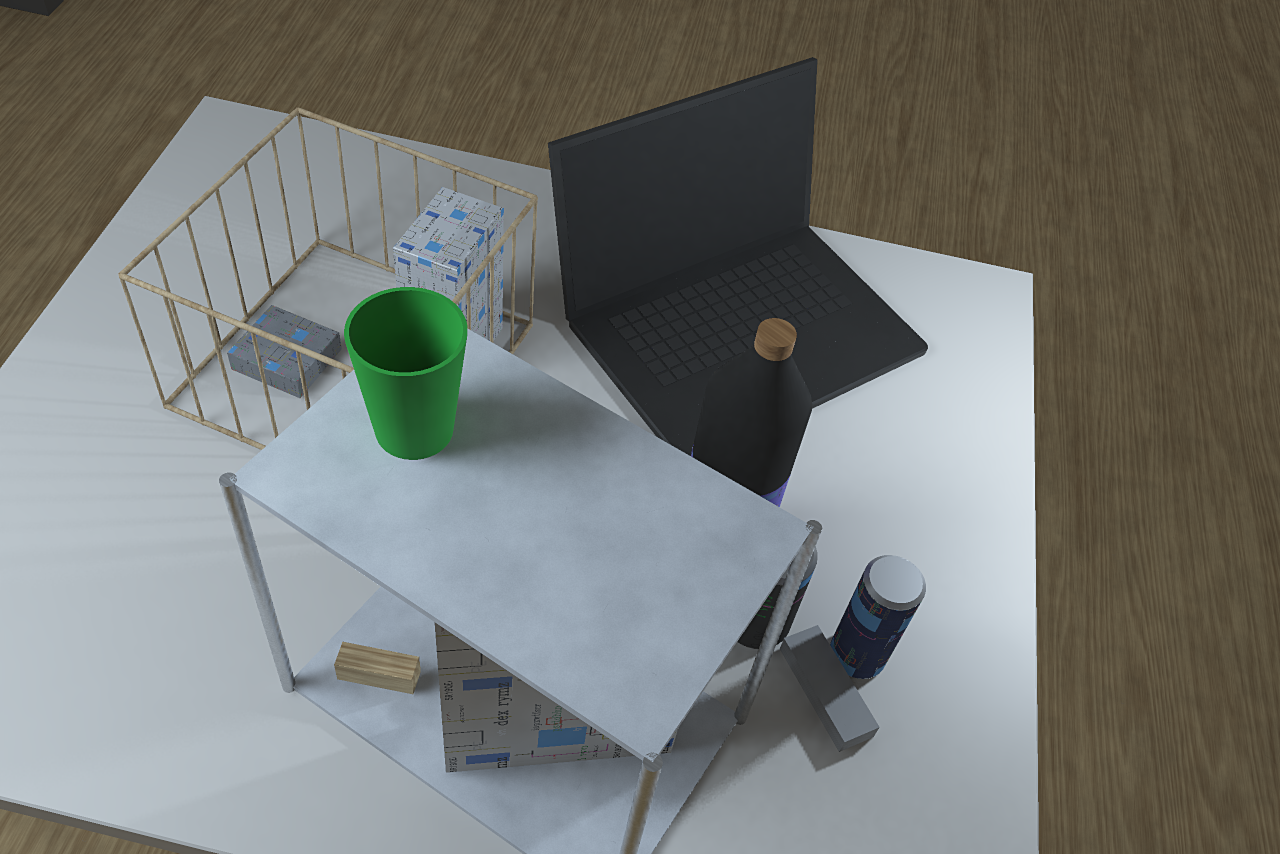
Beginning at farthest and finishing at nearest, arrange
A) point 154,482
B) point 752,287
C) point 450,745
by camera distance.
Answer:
point 752,287 > point 154,482 > point 450,745

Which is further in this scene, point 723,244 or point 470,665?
point 723,244

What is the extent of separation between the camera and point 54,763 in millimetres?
948

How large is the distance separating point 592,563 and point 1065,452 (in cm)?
192.9

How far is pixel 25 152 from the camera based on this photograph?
8.883ft

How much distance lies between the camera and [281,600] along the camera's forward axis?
3.475ft

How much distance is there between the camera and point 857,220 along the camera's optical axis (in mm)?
2851

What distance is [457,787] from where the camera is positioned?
3.157 ft

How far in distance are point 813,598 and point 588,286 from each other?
420 mm

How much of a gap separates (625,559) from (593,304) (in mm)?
582

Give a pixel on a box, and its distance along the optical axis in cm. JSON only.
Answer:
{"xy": [283, 357], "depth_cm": 120.0}

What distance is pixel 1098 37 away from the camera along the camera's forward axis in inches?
136.77

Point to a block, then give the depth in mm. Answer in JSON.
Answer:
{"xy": [829, 688], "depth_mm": 1036}

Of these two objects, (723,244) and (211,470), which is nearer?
(211,470)

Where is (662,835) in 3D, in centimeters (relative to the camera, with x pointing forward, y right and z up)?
(95.4, 1.8, -33.2)

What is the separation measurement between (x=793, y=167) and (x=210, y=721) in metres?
0.857

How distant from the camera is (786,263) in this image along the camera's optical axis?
1.383 meters

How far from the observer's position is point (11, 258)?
2.500 metres

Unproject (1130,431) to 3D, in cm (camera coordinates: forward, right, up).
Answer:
(251.1, 104.8, -1.0)
